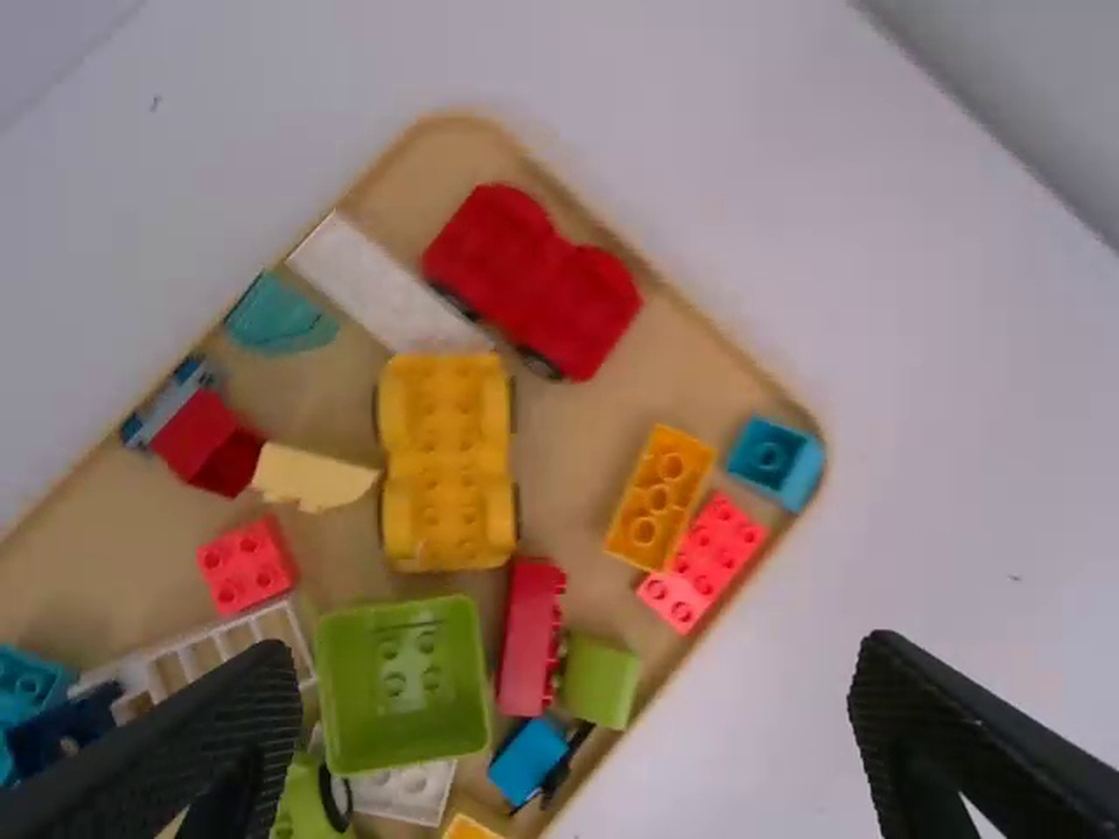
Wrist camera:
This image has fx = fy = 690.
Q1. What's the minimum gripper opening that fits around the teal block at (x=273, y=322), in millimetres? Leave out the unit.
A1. 38

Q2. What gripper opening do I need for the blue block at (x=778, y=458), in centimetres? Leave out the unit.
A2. 4.3

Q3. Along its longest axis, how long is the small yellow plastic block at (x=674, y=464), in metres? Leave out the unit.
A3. 0.064

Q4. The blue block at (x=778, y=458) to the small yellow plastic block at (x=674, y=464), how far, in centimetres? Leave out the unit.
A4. 5.1

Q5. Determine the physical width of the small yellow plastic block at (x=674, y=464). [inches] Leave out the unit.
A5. 1.2

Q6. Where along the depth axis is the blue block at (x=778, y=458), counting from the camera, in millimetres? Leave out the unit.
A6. 324

